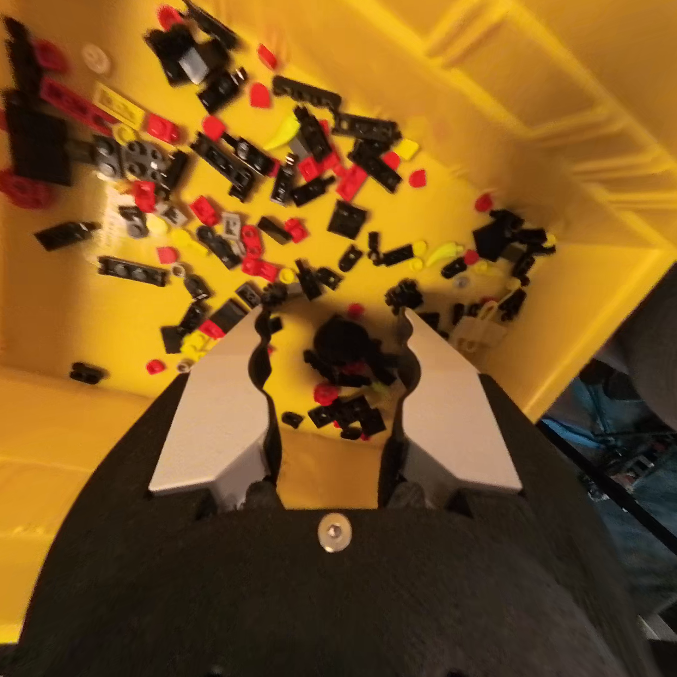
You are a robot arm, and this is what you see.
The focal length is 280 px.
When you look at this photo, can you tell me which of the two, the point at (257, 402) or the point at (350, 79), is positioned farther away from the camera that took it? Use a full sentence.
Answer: As for the point at (257, 402) and the point at (350, 79), the farther away is the point at (350, 79).
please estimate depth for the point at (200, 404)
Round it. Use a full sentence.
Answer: The distance from the camera to the point at (200, 404) is 0.08 m.
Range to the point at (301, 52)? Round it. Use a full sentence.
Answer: The point at (301, 52) is at a depth of 0.11 m.
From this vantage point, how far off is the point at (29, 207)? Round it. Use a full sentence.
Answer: From the look of it, the point at (29, 207) is 0.12 m from the camera.
